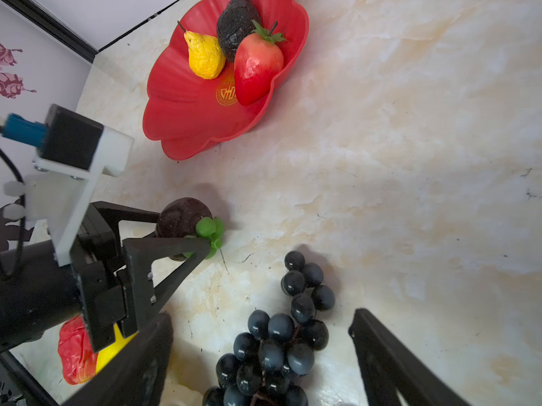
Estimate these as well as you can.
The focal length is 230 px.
**Question:** What distance separates the spot at (326, 237) from the camera? A rough figure will do. Don't use digits.
**Answer:** two hundred thirteen millimetres

**Question:** How far does the camera sit from the spot at (342, 55)? A rough figure will do. Don't use digits.
**Answer:** two hundred fifty millimetres

**Question:** Please determine whether the spot at (460, 343) is closer to the camera than the spot at (68, 379).
**Answer:** yes

**Question:** Estimate depth: the spot at (479, 337). A rough figure will do. Don't use digits.
**Answer:** one hundred fifty-five millimetres

**Question:** Which is nearer in depth, the spot at (119, 150) or the spot at (383, 156)?
**Answer:** the spot at (119, 150)

**Question:** Distance from the spot at (383, 156) to the spot at (68, 379)? A rough figure will do. Don't use digits.
**Answer:** three hundred eighty-seven millimetres

